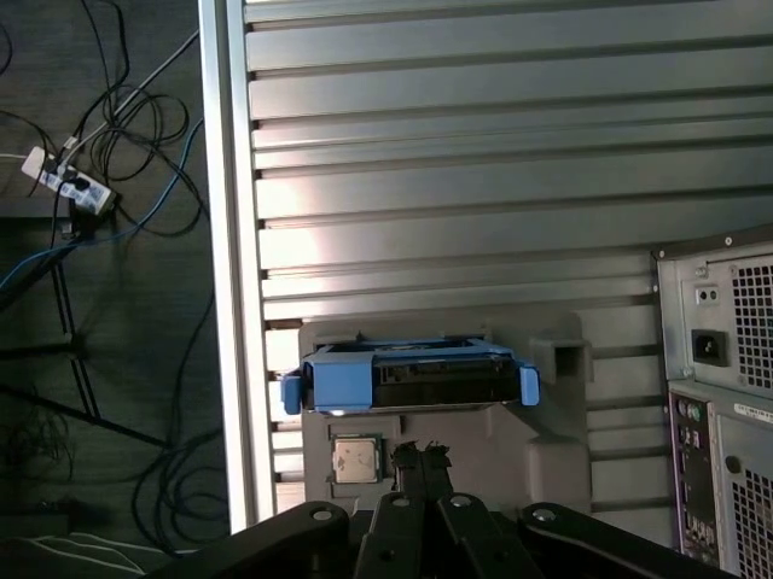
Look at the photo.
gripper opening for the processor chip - 4 centimetres.
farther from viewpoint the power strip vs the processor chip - The power strip.
